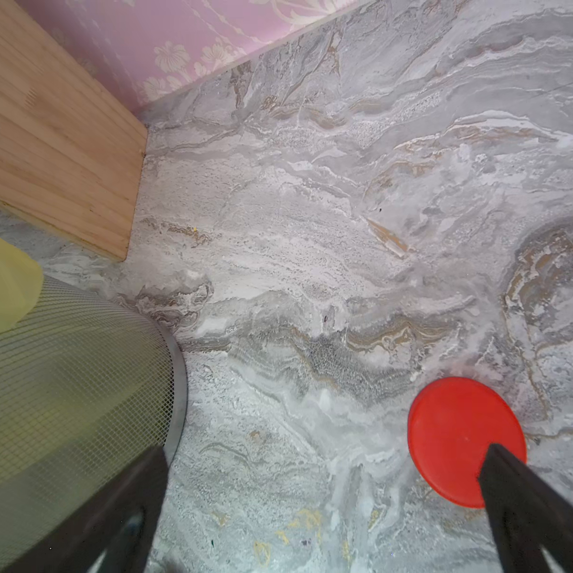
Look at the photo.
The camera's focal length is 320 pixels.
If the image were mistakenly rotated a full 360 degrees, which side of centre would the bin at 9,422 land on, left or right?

left

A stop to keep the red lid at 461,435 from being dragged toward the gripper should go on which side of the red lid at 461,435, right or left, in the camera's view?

left

